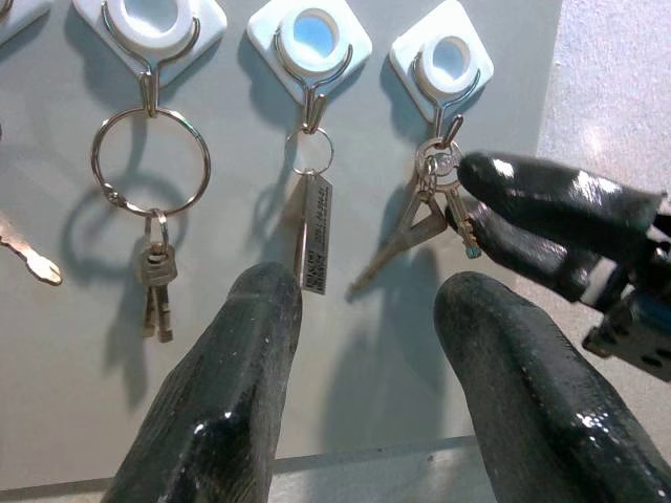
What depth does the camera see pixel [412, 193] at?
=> 193 mm
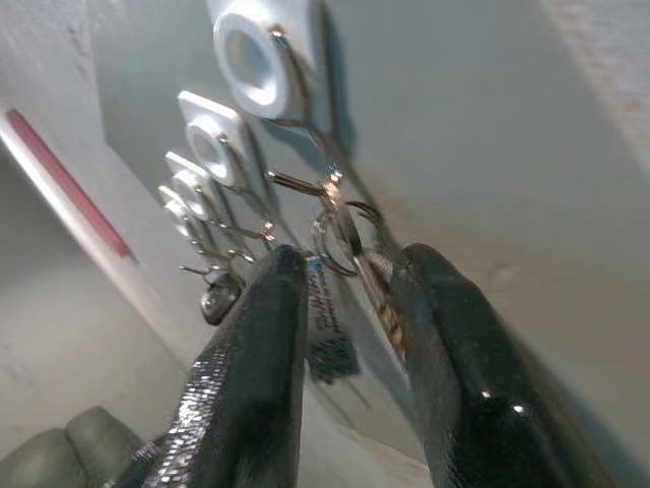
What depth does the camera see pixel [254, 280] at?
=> 82 mm
